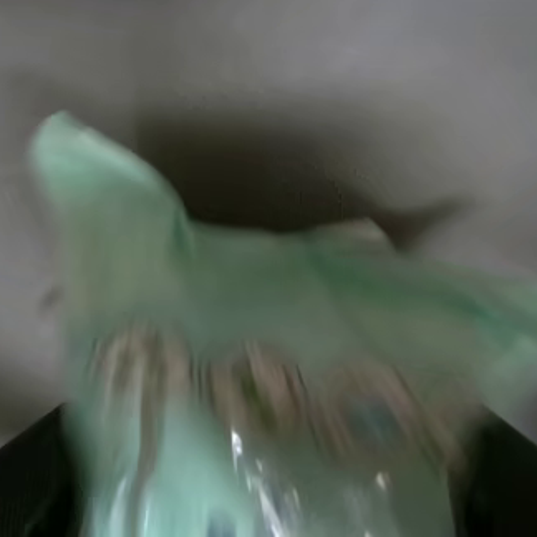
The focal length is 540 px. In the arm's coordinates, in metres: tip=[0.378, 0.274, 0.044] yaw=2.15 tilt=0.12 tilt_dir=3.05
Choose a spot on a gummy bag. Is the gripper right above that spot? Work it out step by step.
Gummy bag: at (290, 360)
Where the gripper would land: (260, 430)
Offset right in the picture ≈ 0.005 m
Offset up in the picture ≈ 0.015 m
Picture right, in the arm's axes = (cos(yaw), sin(yaw)) = (cos(2.15), sin(2.15)) = (-0.547, 0.837)
Picture up, in the arm's axes = (-sin(yaw), cos(yaw)) = (-0.837, -0.547)
Move = offset right × picture right + offset up × picture up = 0.005 × (-0.547, 0.837) + 0.015 × (-0.837, -0.547) = (-0.015, -0.004) m
Goal = tip + move = (0.378, 0.274) + (-0.015, -0.004) = (0.363, 0.270) m
Distance to move = √((-0.015)² + (-0.004)²) = 0.016 m
Lined up (within 0.02 m)? 0.016 < 0.02, so yes
